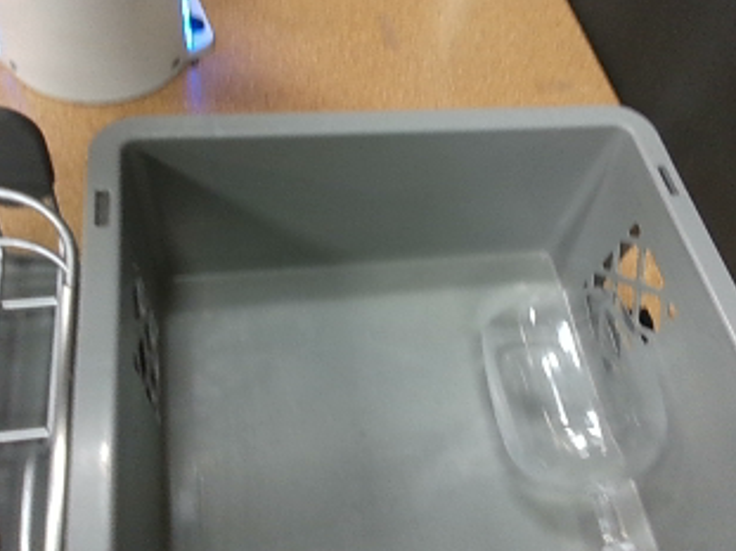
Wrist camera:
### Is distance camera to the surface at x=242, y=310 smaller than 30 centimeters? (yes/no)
No

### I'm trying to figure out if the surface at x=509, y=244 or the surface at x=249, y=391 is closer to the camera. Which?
It's the surface at x=249, y=391.

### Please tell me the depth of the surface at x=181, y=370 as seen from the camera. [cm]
The camera is 41.2 centimeters from the surface at x=181, y=370.

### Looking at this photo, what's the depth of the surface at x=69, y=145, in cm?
It's 55.0 centimeters away.

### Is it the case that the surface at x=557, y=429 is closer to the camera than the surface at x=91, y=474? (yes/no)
No

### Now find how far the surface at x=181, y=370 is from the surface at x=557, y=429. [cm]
I'd say 21.8 centimeters.

